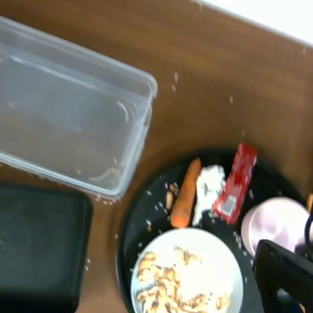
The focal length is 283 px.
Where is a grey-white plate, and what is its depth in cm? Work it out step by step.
Position in the image: (228, 260)
Opposite edges: (133, 270), (240, 270)
Size in pixels = 240 − 133 = 107 px
Real size ≈ 17.9 cm
Distance = focal length × real size / size in pixels = 283 × 17.9 / 107 = 47.3 cm
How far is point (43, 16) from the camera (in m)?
0.522
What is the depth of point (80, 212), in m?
0.467
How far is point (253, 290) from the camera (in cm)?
48.3
